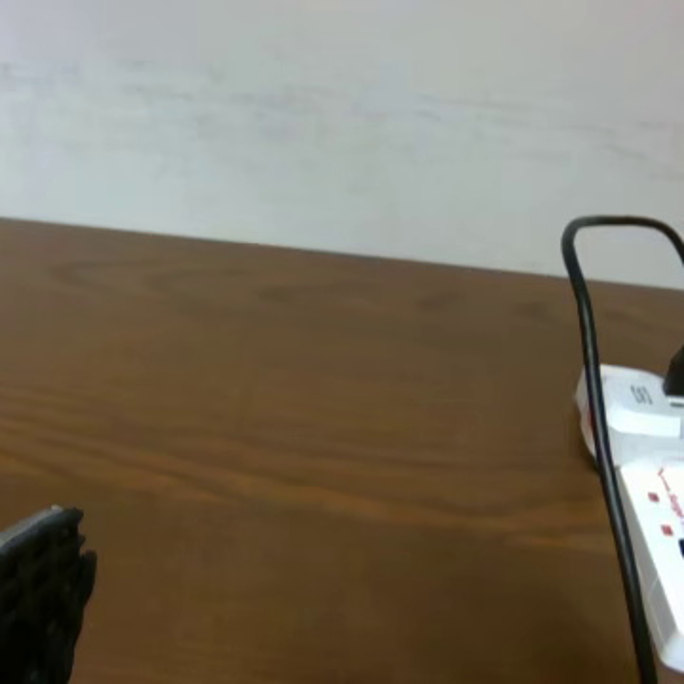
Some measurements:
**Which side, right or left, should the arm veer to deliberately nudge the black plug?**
right

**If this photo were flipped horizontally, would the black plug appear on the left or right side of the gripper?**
left

